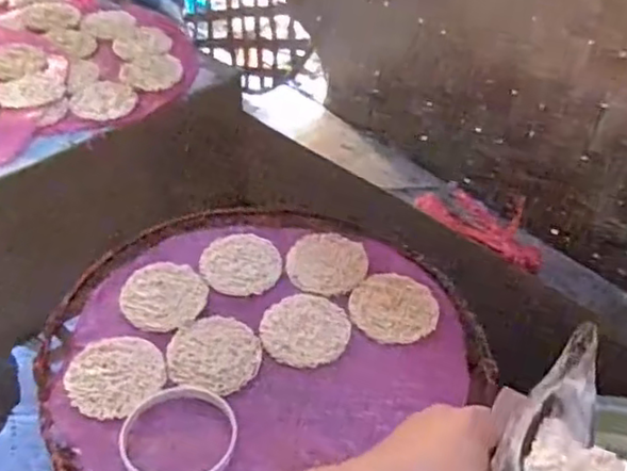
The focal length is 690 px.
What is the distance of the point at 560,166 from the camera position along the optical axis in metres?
0.852

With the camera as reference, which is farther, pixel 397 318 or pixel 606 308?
pixel 606 308

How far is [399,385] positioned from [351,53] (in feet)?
2.050

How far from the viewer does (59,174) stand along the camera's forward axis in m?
0.781

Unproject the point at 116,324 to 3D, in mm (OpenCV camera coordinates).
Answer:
(-179, 81, 619)

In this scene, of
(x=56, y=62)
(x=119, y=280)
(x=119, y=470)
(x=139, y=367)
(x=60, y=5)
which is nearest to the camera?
(x=119, y=470)

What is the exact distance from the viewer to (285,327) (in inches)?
24.27

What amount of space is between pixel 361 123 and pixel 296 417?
2.018 ft

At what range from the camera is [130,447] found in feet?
1.714

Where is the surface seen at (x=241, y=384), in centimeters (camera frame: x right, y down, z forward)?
(-6.1, 12.4, 57.4)

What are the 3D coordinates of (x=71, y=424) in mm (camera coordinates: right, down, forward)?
(-191, 149, 535)

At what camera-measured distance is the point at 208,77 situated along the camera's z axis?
2.973ft

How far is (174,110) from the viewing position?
33.84 inches

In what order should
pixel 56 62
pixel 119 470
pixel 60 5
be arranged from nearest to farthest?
pixel 119 470 → pixel 56 62 → pixel 60 5

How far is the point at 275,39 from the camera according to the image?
1069mm

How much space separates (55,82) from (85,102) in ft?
0.181

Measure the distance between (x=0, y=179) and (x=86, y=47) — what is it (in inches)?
11.41

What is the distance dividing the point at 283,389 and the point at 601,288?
1.550 feet

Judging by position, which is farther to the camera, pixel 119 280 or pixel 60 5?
pixel 60 5

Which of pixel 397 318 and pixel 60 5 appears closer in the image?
pixel 397 318

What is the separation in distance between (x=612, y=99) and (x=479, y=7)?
19.2 cm

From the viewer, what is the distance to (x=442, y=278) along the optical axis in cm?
68.3

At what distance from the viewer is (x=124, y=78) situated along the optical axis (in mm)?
880
